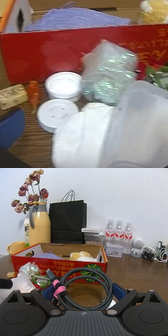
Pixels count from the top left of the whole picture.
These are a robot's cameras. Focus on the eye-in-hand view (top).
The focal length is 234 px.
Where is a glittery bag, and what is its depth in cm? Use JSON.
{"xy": [110, 74], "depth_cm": 20.9}
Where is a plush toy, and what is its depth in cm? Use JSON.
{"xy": [166, 12], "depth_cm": 34.9}
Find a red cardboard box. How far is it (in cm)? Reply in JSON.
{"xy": [54, 51], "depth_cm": 25.0}
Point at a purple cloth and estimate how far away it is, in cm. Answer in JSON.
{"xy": [76, 19], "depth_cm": 34.3}
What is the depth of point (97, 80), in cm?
21.4
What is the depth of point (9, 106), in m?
0.232
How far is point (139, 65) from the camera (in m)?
0.282
